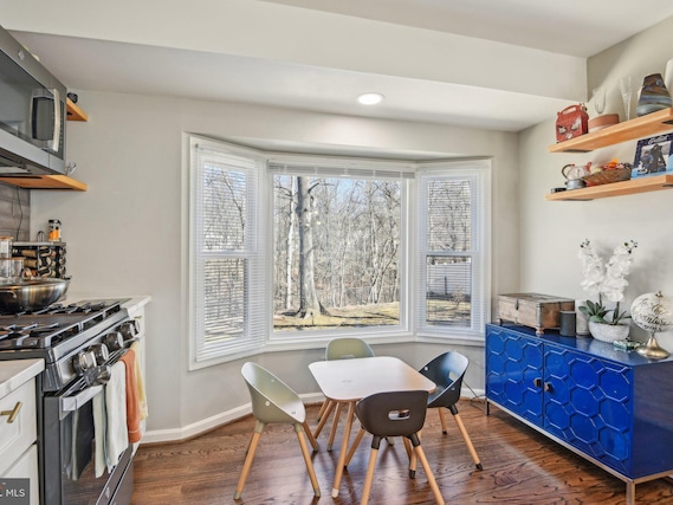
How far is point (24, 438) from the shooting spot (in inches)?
43.0

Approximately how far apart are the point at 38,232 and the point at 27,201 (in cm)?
20

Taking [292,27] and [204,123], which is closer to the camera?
[292,27]

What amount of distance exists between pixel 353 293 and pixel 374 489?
1671 mm

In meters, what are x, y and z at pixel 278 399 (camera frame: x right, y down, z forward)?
(-0.36, 0.90, 2.32)

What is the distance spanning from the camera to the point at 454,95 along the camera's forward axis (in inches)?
103

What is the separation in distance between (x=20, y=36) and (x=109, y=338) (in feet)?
5.08

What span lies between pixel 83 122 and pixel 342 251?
216cm

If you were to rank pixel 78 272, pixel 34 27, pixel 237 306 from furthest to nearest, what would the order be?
pixel 237 306, pixel 78 272, pixel 34 27

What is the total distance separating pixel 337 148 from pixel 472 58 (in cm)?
113

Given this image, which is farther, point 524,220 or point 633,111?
point 524,220

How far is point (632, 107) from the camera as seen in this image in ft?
8.23

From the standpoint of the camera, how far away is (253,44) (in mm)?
2043

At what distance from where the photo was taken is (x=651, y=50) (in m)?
2.41

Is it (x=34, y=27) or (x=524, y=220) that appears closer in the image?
(x=34, y=27)

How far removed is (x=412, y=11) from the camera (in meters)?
2.17

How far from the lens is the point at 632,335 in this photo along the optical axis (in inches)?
98.6

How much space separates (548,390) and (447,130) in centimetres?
213

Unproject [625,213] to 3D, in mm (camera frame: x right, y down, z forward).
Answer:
(1894, -256, 2548)

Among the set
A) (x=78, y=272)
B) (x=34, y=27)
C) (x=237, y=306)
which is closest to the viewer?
(x=34, y=27)

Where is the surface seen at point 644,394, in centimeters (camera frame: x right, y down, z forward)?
(162, 75, 205)

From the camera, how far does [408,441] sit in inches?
92.2

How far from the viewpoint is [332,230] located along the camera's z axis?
11.3ft
